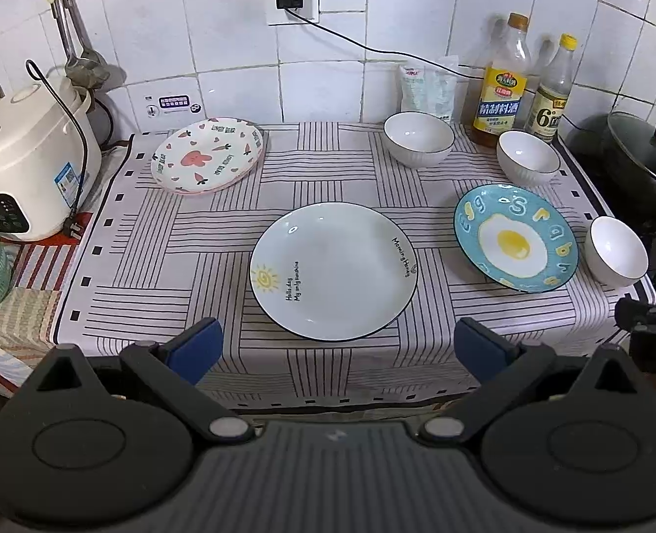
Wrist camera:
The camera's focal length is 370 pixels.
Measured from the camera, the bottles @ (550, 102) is 543 millimeters away.
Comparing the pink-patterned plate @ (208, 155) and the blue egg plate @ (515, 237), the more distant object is the pink-patterned plate.
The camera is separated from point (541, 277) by 456 millimeters.
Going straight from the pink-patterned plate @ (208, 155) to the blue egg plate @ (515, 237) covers 529 millimeters.
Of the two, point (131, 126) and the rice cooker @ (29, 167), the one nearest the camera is the rice cooker @ (29, 167).
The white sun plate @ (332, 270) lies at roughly 473 millimeters from the camera.
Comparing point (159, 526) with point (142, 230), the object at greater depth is point (142, 230).
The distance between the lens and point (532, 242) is 496 millimeters.
